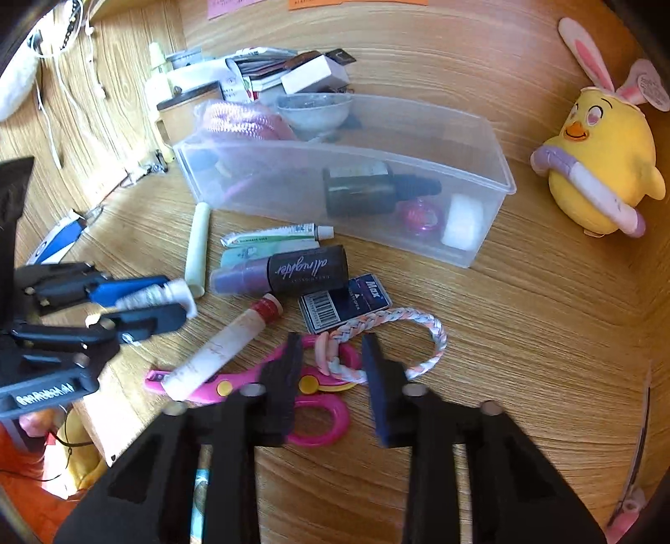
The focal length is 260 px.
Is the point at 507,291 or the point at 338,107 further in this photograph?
the point at 338,107

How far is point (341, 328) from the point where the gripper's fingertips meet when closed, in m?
0.014

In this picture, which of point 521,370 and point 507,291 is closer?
point 521,370

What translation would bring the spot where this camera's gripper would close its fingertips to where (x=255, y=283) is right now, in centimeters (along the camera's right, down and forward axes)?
(-4.4, -3.3, 1.7)

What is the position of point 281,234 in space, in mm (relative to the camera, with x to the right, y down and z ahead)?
(-35, -32, 183)

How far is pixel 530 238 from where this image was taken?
0.184 metres

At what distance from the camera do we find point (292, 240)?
0.589 feet

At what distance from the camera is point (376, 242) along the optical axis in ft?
0.613

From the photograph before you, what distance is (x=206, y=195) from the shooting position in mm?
219

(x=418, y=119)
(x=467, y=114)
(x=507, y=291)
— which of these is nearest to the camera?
(x=507, y=291)

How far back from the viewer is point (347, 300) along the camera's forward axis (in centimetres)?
15.1

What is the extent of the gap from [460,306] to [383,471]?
10.8 centimetres

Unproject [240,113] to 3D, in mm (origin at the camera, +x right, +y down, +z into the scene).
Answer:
(-59, -108, 138)

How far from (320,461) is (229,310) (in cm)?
10.8

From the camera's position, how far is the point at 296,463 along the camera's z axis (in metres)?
0.101

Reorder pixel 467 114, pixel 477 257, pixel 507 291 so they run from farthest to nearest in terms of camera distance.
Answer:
pixel 467 114 → pixel 477 257 → pixel 507 291

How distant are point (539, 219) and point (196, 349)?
32.6cm

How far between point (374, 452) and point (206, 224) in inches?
8.44

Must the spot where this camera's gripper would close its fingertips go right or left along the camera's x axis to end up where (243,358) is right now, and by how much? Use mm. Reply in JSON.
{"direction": "left", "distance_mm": 51}

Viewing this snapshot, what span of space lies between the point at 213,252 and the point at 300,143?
11.2 centimetres

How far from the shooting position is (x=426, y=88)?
272 mm

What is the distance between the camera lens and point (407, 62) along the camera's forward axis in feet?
0.829

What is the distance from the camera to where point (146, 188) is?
11.82 inches

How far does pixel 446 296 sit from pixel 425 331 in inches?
1.23

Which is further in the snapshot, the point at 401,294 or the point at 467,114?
the point at 467,114

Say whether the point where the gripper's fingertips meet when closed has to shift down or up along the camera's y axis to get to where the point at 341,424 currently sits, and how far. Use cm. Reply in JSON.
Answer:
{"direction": "down", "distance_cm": 3.2}

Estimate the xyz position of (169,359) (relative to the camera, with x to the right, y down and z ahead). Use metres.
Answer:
(-0.105, 0.053, 0.139)
